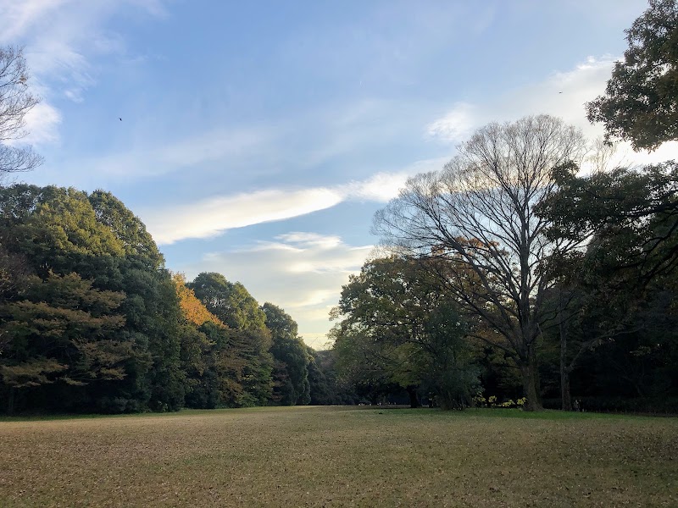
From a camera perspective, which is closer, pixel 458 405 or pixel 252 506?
pixel 252 506

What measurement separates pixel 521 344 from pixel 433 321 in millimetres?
4502

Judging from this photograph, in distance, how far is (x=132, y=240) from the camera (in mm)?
40438

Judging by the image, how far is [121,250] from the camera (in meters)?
36.2

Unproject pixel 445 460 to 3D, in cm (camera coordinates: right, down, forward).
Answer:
(198, 384, 901)

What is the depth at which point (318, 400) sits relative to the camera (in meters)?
69.4

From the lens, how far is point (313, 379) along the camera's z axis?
227ft

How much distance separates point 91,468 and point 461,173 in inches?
806

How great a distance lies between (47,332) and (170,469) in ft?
79.1

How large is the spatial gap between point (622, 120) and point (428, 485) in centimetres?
963

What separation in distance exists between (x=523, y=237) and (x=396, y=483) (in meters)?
18.9

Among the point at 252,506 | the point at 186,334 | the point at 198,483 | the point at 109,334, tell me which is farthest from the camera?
the point at 186,334

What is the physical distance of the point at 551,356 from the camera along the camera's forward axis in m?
33.7

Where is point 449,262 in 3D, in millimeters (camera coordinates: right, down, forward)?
(6276, 505, 27484)

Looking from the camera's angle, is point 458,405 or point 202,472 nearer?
point 202,472

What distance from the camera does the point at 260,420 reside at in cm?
2319

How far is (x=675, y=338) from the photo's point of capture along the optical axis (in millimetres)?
26125

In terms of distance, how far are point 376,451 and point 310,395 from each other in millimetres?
59377

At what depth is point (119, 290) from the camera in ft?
113

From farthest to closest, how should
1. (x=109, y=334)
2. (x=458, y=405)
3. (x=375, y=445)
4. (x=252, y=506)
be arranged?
(x=109, y=334) → (x=458, y=405) → (x=375, y=445) → (x=252, y=506)

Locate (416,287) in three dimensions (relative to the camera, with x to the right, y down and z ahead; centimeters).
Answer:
(485, 209, 3028)

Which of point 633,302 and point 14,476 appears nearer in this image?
point 14,476

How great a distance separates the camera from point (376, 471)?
824cm
